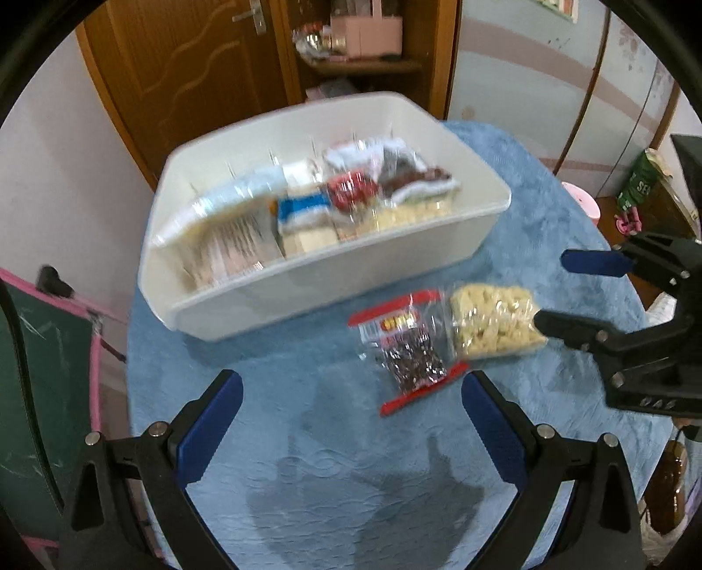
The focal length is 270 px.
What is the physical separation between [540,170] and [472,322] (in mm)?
340

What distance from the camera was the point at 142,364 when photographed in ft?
0.716

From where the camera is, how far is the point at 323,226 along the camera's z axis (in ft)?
0.864

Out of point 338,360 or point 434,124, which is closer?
point 338,360

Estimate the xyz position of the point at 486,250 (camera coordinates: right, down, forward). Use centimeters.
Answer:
(14.3, -4.9, 25.4)

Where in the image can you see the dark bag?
[408,351]

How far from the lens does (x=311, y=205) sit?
267 mm

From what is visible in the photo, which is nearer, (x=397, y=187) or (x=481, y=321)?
(x=481, y=321)

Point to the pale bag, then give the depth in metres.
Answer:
(496, 320), 0.191 metres

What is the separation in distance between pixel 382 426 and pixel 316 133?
359 mm

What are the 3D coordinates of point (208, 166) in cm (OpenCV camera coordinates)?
(-19.2, -17.8, 30.3)

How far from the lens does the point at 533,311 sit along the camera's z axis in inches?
7.49

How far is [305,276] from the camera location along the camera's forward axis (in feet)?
0.621

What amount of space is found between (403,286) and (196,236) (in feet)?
0.670

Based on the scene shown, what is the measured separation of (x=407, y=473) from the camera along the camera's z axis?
168 millimetres

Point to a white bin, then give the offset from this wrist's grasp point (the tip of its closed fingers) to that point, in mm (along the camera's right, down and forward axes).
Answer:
(307, 281), offset (-30, -46, 65)

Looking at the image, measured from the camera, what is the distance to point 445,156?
26.2 cm

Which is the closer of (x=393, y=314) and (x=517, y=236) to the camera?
(x=393, y=314)

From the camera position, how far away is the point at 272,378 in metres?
0.209

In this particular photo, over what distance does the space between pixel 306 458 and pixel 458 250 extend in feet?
0.713
